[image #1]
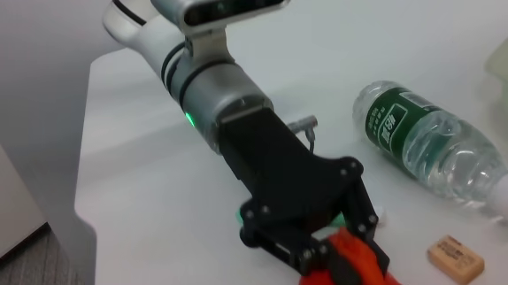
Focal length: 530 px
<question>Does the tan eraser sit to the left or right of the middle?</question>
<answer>right</answer>
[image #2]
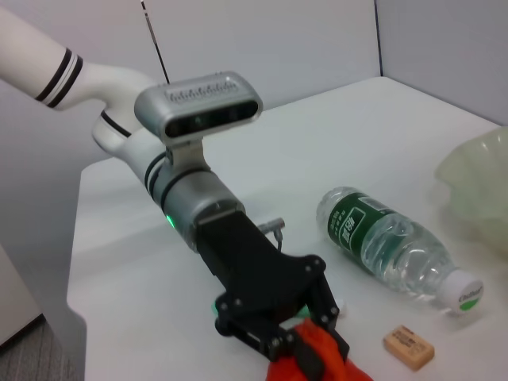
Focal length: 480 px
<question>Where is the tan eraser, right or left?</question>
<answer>right</answer>
